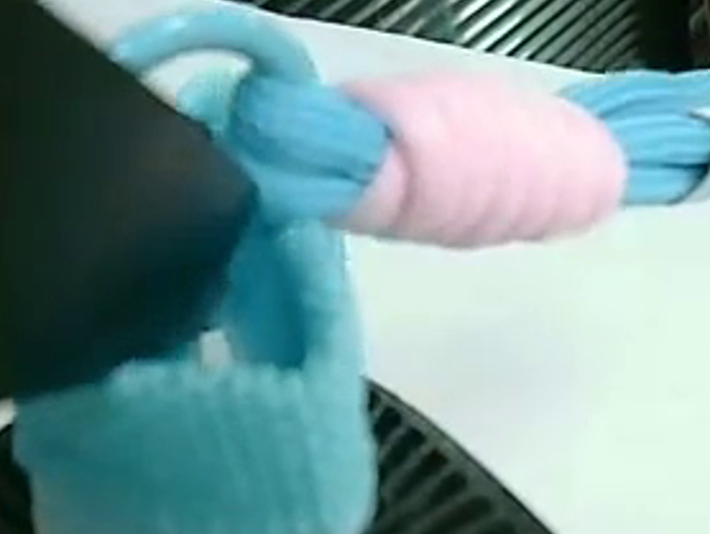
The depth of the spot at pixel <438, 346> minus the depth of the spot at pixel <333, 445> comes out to 18 cm.
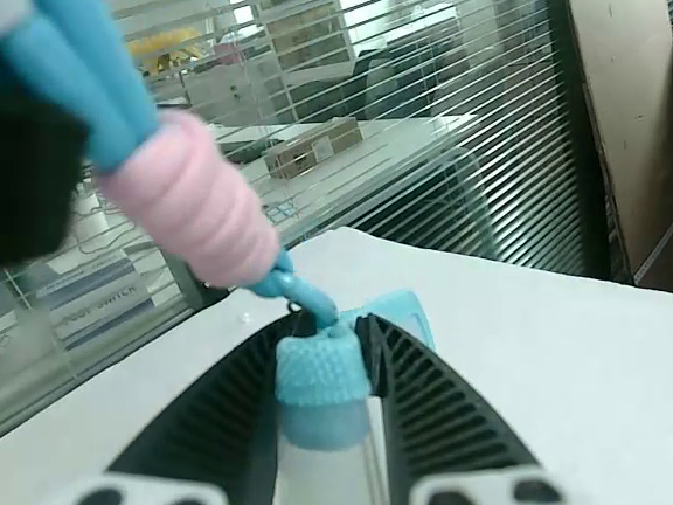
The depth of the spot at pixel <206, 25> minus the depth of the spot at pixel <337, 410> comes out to 55 cm.
